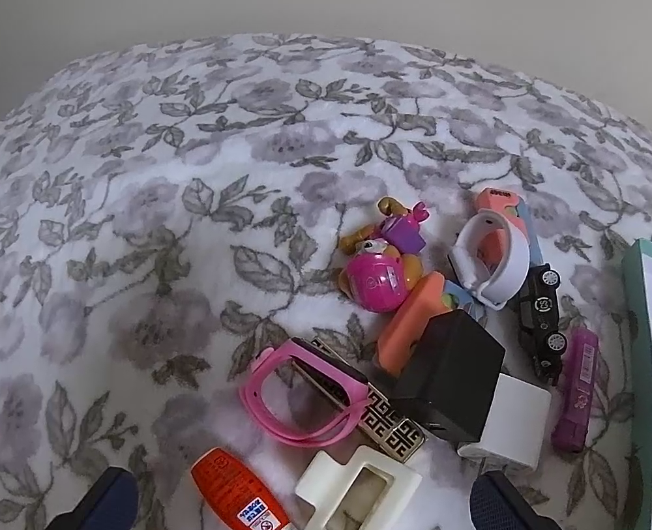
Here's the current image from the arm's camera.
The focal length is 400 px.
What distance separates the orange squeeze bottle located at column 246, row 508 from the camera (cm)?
15.4 cm

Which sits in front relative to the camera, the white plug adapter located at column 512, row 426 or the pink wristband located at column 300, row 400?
The white plug adapter

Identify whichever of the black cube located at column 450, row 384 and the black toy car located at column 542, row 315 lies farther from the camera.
The black toy car

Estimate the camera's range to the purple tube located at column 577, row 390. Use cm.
19.2 cm

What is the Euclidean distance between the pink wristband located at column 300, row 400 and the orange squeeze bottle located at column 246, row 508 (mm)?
67 mm

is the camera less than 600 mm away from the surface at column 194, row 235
Yes

